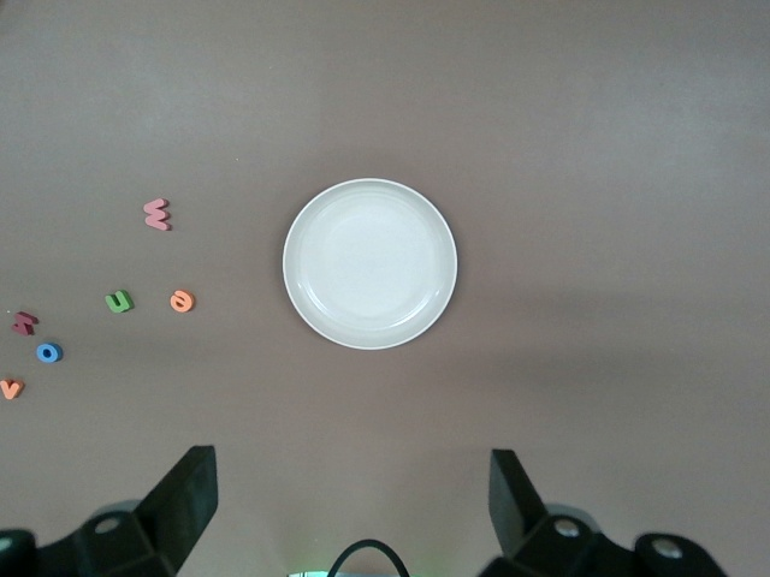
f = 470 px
> how wide would u say the empty beige plate at (369,263) is
Round it.
20 centimetres.
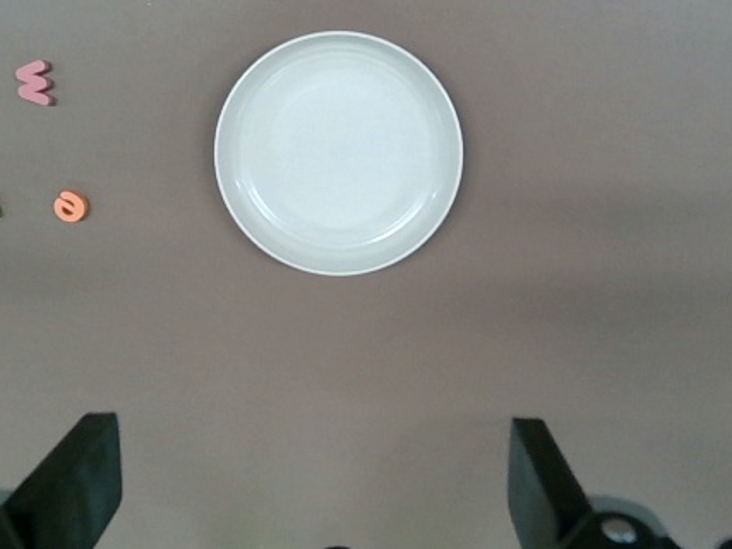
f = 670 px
> how wide would u say the beige plate at (340,153) is
Round it.
20 centimetres.
